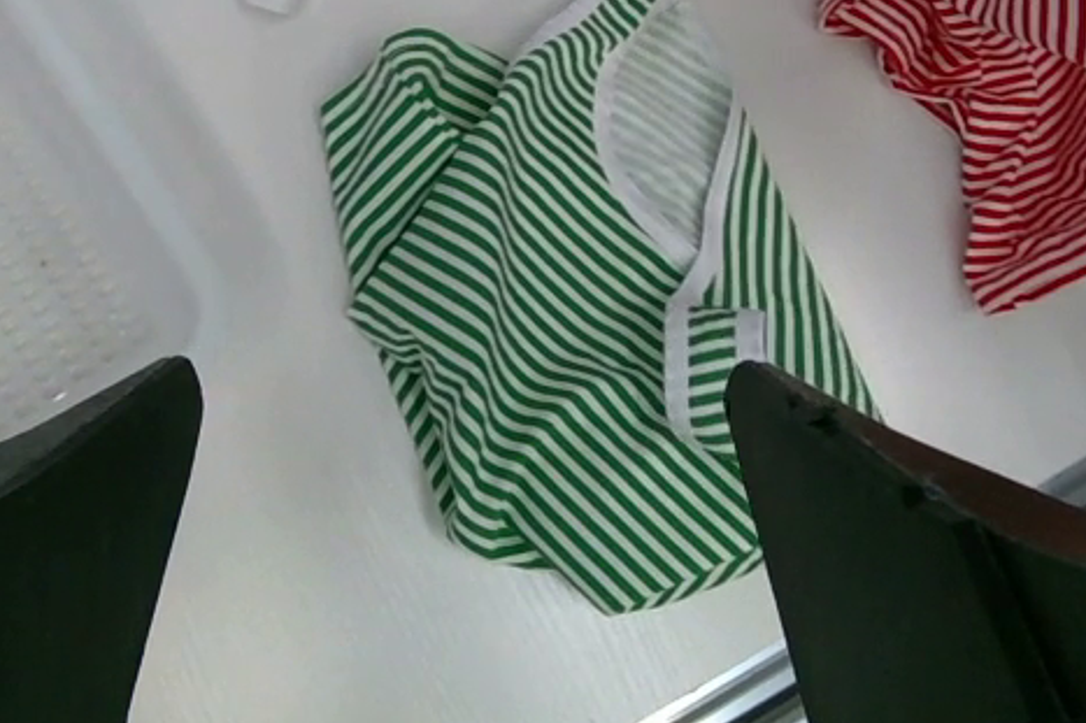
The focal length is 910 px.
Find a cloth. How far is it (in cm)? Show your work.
Location: (568, 238)
Edges: (474, 47), (711, 585)
Size in the image = sqrt((711 - 474)^2 + (585 - 47)^2) = 588 px
Physical size: about 30.7 cm
Depth = focal length * physical size / size in the image = 910 * 30.7 / 588 = 47.5 cm
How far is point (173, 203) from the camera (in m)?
0.471
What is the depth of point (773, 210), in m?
0.499
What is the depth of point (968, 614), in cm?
7.9
